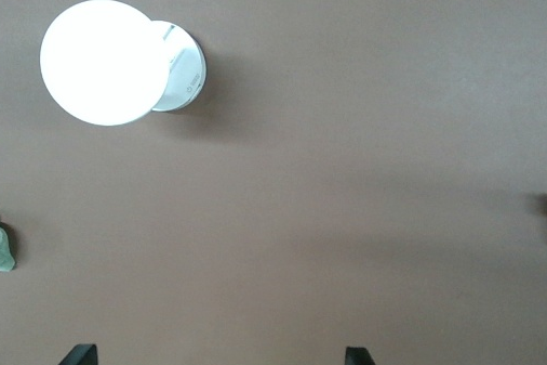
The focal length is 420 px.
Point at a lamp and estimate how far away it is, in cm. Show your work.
Position in the image: (117, 66)
Edge pixels: (97, 124), (142, 14)
Apparent size = sqrt((142 - 97)^2 + (124 - 14)^2) = 119 px
Physical size ≈ 11.0 cm
Depth = focal length * physical size / apparent size = 420 * 11.0 / 119 = 38.8 cm
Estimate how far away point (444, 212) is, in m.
0.63
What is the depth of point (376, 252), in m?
0.65
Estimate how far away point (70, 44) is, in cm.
37.9
